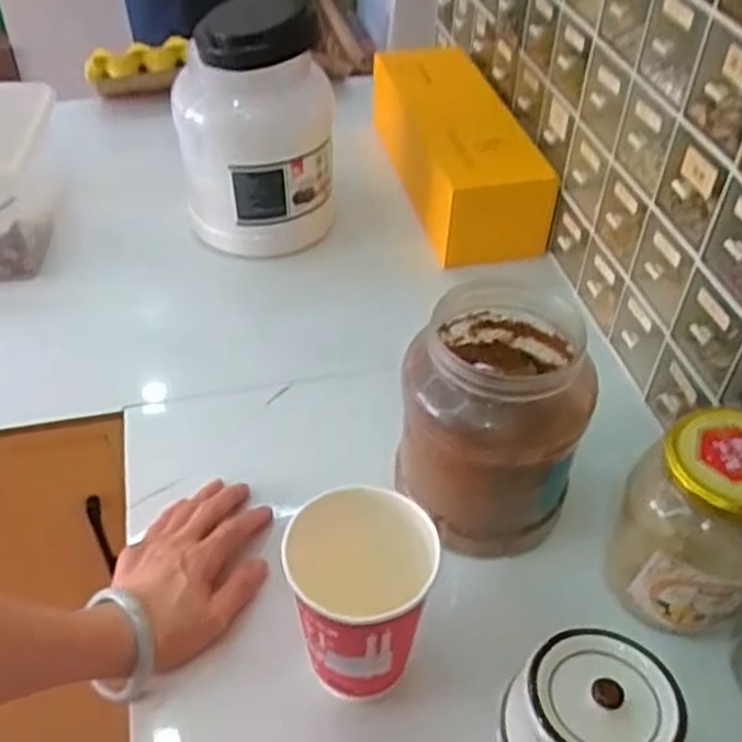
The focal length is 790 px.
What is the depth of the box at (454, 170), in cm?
92.6
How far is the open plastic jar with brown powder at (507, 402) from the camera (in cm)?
58.4
